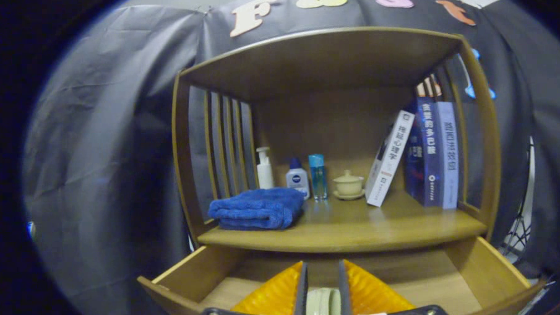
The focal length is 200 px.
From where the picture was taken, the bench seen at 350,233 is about 0.286 meters away.
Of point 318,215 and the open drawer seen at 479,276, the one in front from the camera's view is the open drawer seen at 479,276.
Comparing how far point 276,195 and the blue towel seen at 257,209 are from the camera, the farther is point 276,195.
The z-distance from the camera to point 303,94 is 0.632 meters.
